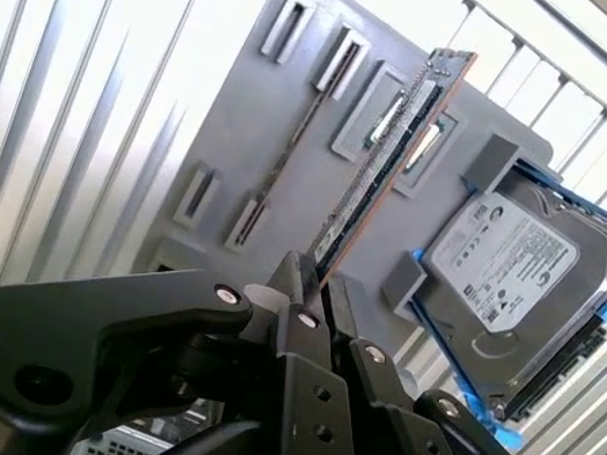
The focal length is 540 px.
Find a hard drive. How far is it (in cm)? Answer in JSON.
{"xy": [523, 267], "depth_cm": 27.8}
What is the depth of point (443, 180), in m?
0.35
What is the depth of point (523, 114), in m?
0.34
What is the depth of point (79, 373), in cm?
7.0
